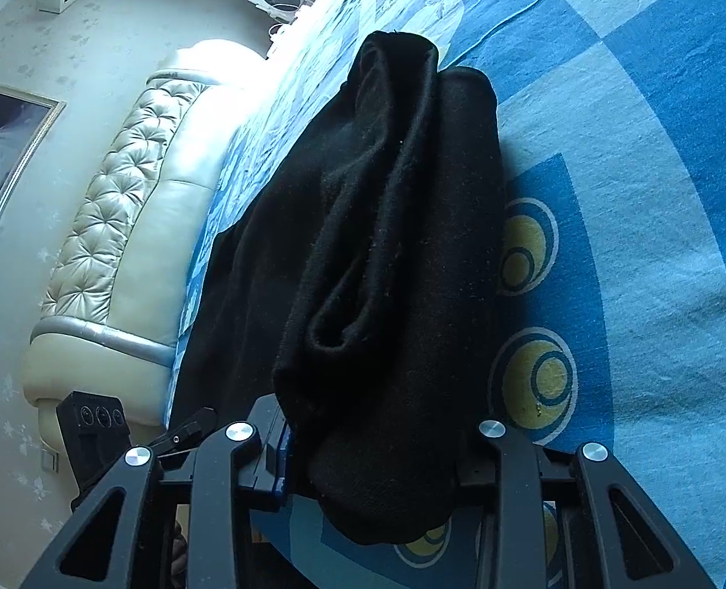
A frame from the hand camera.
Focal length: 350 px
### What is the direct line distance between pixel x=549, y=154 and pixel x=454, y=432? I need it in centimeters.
9.9 cm

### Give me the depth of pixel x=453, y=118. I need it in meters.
Depth: 0.095 m.

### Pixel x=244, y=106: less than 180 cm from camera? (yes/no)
yes

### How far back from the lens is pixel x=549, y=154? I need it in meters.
Somewhere near 0.106 m.

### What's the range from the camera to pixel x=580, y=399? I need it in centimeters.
It's about 8.1 cm away.

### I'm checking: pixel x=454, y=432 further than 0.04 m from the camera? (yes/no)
yes

